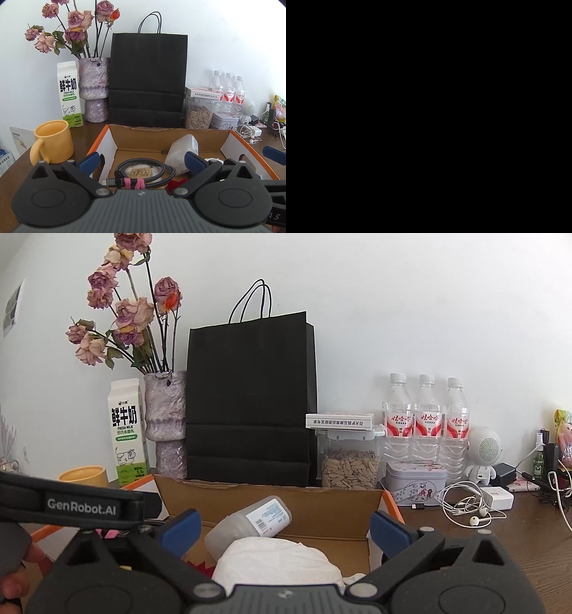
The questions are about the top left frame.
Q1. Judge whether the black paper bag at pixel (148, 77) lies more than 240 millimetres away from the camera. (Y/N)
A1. Y

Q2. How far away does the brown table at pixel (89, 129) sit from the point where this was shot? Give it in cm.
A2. 44 centimetres

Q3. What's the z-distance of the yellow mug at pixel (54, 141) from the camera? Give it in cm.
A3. 24 centimetres

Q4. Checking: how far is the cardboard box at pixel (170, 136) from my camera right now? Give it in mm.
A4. 310 millimetres

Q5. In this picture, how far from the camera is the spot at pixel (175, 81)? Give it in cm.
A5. 41 centimetres

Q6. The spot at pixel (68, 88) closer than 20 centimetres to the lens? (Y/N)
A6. N

